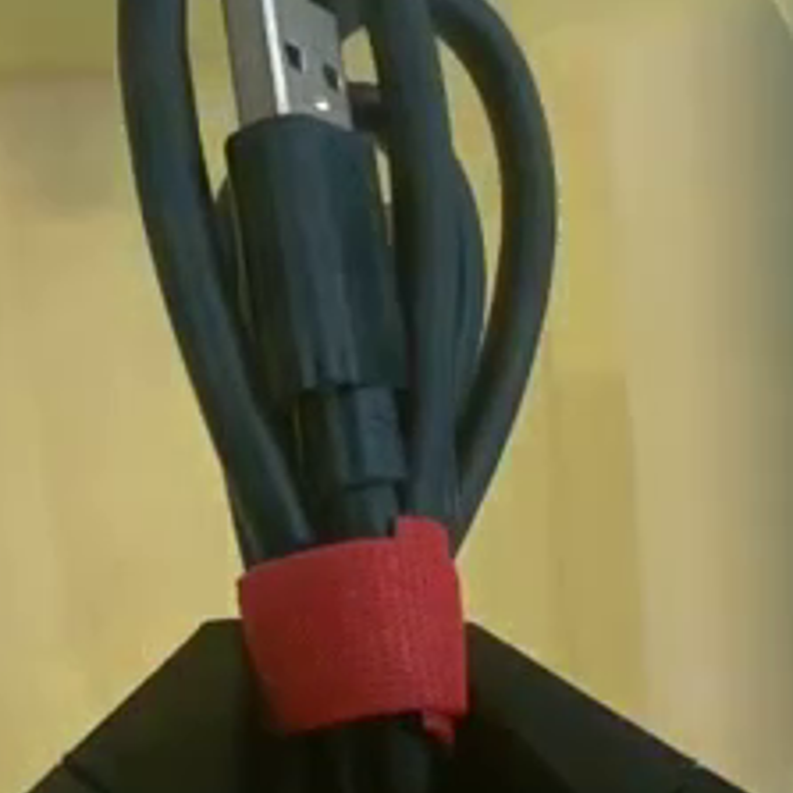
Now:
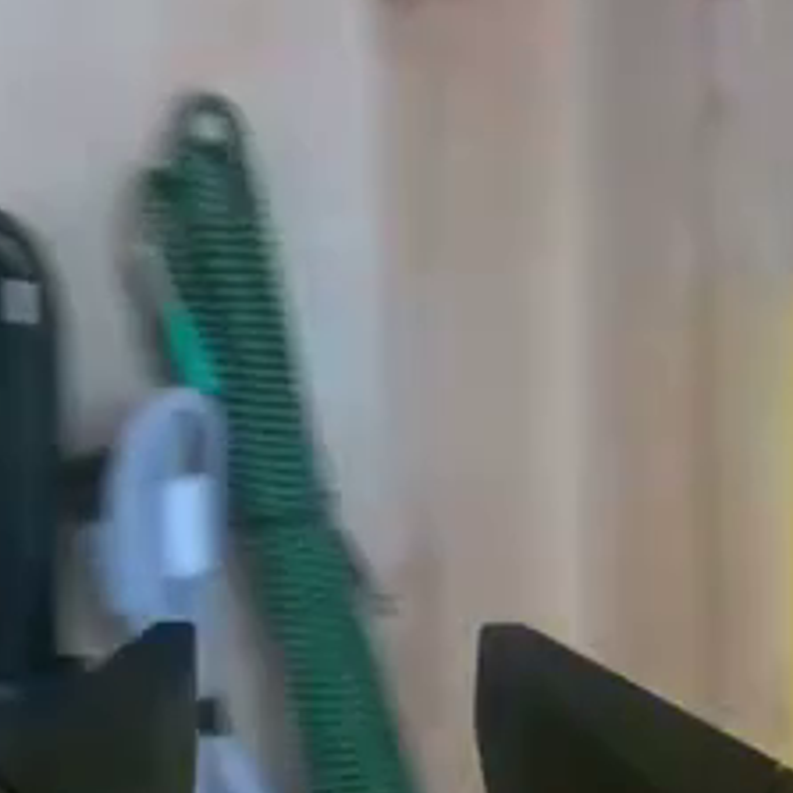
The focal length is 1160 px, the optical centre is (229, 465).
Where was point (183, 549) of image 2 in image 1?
out of view
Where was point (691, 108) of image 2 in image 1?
out of view
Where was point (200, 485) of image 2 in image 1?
out of view
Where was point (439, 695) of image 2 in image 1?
out of view
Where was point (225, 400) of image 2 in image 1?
out of view
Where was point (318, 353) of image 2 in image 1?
out of view
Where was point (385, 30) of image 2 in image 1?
out of view
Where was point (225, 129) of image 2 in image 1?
out of view
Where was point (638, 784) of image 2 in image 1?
on the gripper
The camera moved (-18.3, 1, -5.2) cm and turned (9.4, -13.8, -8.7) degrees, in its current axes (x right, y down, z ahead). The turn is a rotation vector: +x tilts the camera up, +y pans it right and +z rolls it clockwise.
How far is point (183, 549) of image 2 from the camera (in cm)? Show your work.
Same point in image 1: out of view, so can't triangulate
Depth by eye: about 19.8 cm
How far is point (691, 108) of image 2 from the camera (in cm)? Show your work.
Same point in image 1: out of view, so can't triangulate
Depth by eye: about 24.6 cm
